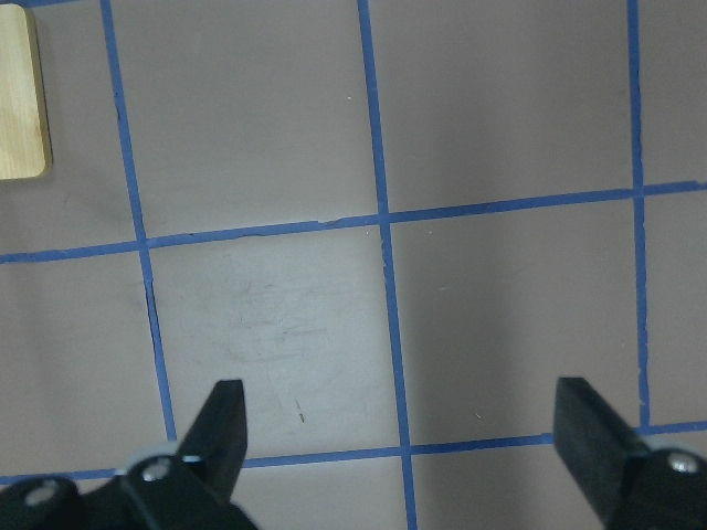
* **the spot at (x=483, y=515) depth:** 53.7 centimeters
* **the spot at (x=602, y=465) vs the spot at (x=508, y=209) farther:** the spot at (x=508, y=209)
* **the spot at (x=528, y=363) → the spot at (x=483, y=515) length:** 16.9 centimeters
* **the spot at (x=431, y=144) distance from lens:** 48.7 centimeters
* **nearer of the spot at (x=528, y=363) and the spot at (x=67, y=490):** the spot at (x=67, y=490)
